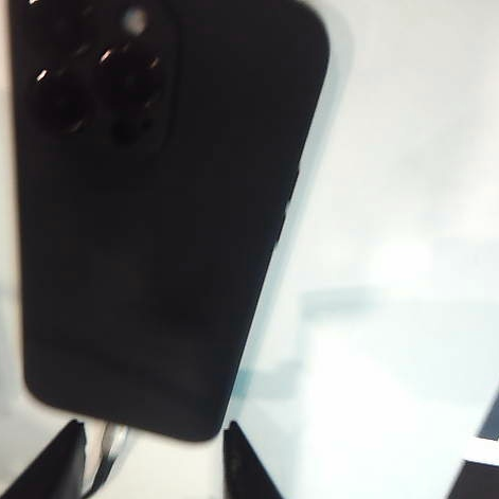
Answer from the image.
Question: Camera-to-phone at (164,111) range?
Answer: 126 millimeters

